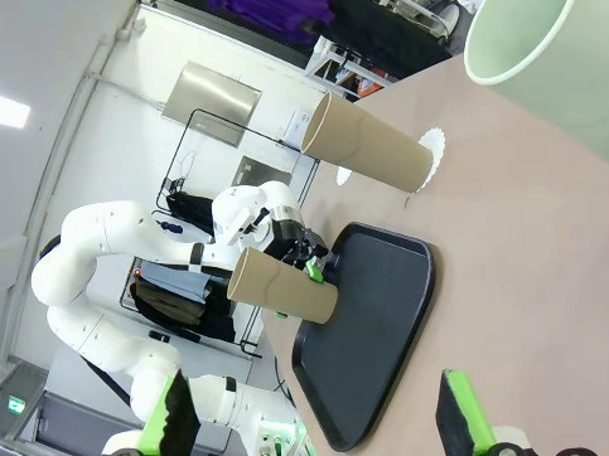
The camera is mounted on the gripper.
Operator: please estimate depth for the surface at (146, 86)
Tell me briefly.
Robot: 159 inches.
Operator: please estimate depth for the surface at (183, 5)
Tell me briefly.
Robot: 164 inches.
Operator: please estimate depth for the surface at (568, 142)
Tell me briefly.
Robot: 13 inches.
